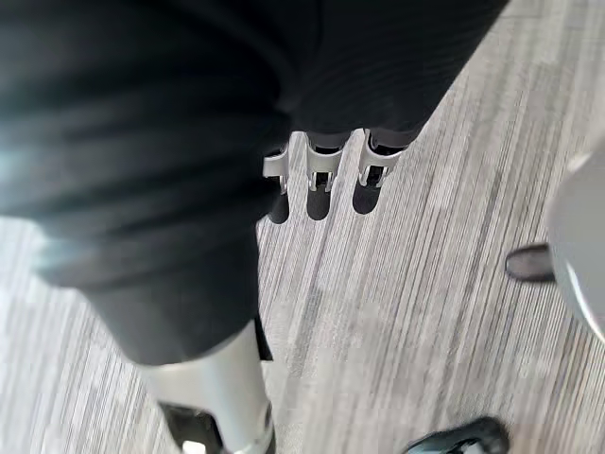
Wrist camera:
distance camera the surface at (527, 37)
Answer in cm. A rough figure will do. 50
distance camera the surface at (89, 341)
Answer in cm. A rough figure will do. 79
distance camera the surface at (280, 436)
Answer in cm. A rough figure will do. 58
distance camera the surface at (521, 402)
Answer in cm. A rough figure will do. 45
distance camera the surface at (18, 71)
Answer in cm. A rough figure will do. 4
